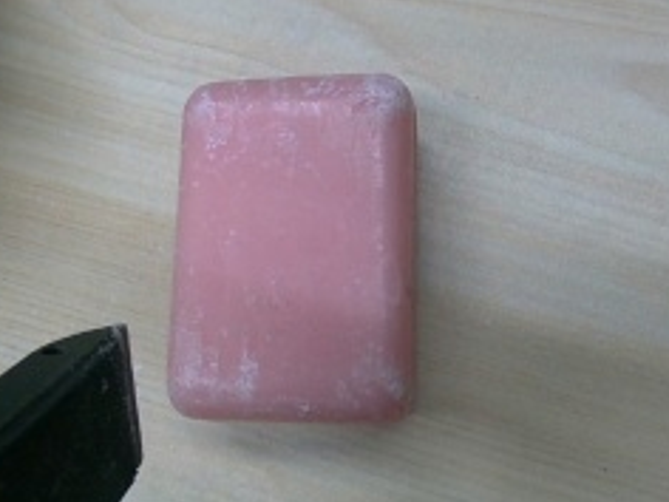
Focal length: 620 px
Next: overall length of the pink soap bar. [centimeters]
7.5
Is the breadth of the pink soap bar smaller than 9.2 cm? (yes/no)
yes
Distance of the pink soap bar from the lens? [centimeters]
13.0
